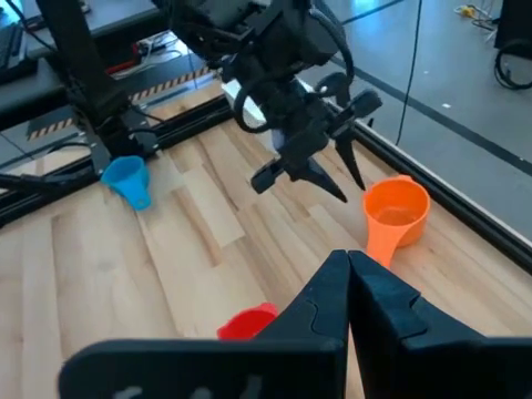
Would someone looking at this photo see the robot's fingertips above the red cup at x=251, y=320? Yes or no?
Yes.
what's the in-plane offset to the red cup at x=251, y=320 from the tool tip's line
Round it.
Left by 8cm, then down by 21cm.
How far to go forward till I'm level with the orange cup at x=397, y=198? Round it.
37cm.
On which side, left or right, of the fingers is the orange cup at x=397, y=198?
Right.
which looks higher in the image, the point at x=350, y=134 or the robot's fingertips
The point at x=350, y=134.
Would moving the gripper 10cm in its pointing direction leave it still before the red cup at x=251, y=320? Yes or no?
Yes.
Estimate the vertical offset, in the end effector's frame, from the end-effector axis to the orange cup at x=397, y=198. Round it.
Down by 12cm.
